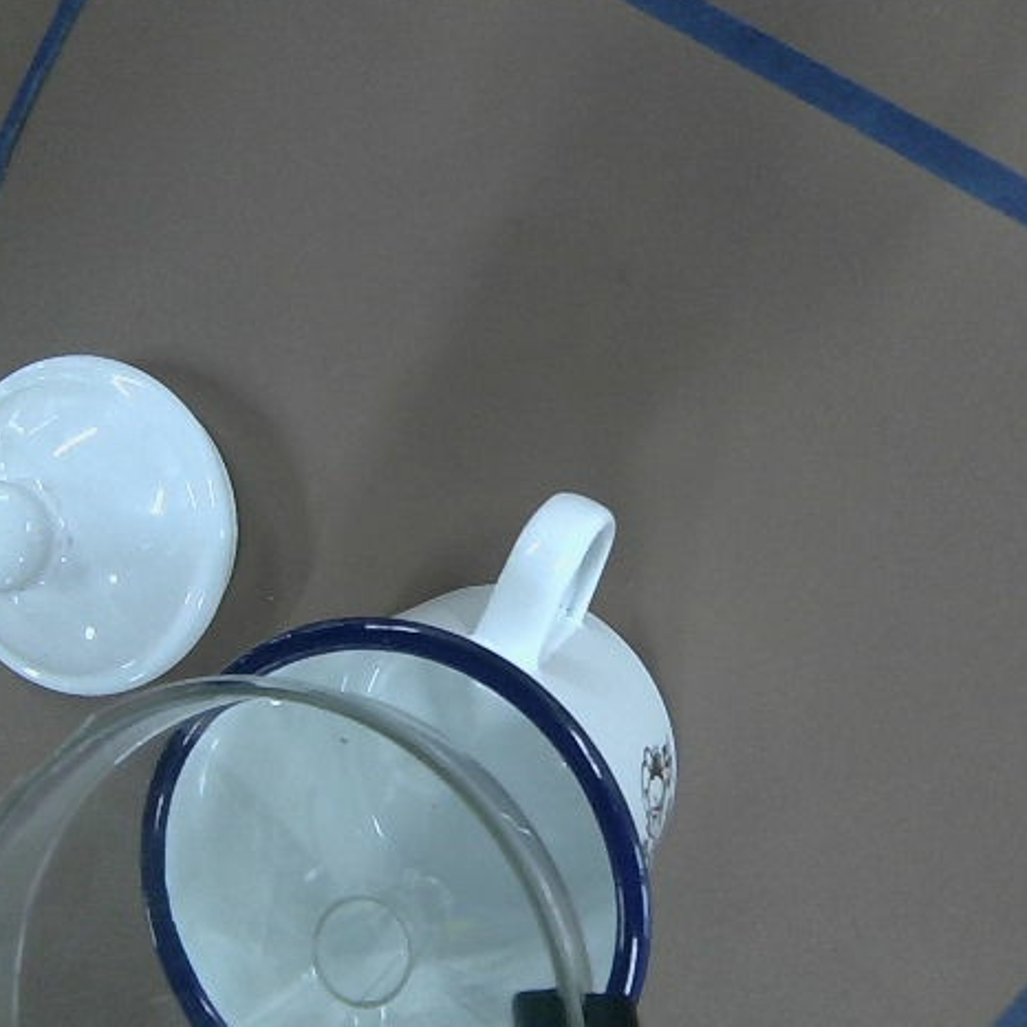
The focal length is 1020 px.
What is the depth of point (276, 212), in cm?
31.2
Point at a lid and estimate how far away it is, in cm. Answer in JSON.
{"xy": [89, 525], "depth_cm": 31.1}
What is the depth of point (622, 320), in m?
0.28
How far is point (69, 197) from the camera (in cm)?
33.3
